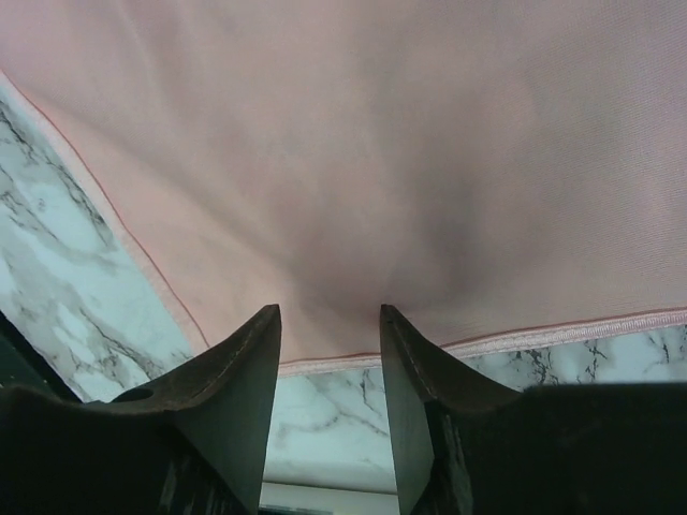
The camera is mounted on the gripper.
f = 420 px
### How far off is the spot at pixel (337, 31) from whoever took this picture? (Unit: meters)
about 0.110 metres

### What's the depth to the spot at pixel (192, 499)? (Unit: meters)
about 0.070 metres

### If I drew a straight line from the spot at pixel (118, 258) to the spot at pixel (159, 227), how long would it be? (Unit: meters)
about 0.032 metres

